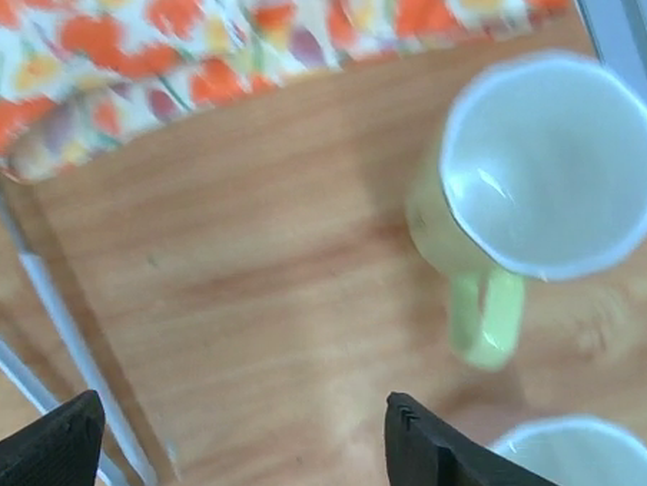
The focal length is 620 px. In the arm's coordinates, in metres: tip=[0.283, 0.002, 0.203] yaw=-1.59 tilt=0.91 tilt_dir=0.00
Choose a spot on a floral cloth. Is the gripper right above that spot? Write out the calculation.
Floral cloth: at (72, 66)
Going straight down, the gripper lands at: (272, 378)
Offset right in the picture ≈ -0.101 m
Offset up in the picture ≈ 0.161 m
Picture right, in the arm's axes = (cos(yaw), sin(yaw)) = (cos(-1.59), sin(-1.59)) = (-0.019, -1.000)
Picture up, in the arm's axes = (-sin(yaw), cos(yaw)) = (1.000, -0.019)
Move = offset right × picture right + offset up × picture up = -0.101 × (-0.019, -1.000) + 0.161 × (1.000, -0.019) = (0.163, 0.098) m
New position = tip + move = (0.283, 0.002) + (0.163, 0.098) = (0.446, 0.100) m
Length of the move = √(0.163² + 0.098²) = 0.190 m
Lined up (within 0.02 m)? 0.190 ≥ 0.02, so no
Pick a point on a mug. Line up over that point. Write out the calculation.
Mug: at (536, 188)
Going straight down, the gripper lands at: (272, 378)
Offset right in the picture ≈ 0.132 m
Offset up in the picture ≈ 0.096 m
Picture right, in the arm's axes = (cos(yaw), sin(yaw)) = (cos(-1.59), sin(-1.59)) = (-0.019, -1.000)
Picture up, in the arm's axes = (-sin(yaw), cos(yaw)) = (1.000, -0.019)
Move = offset right × picture right + offset up × picture up = 0.132 × (-0.019, -1.000) + 0.096 × (1.000, -0.019) = (0.093, -0.134) m
New position = tip + move = (0.283, 0.002) + (0.093, -0.134) = (0.376, -0.132) m
Length of the move = √(0.093² + (-0.134)²) = 0.163 m
Already lined up (within 0.02 m)? 0.163 ≥ 0.02, so no
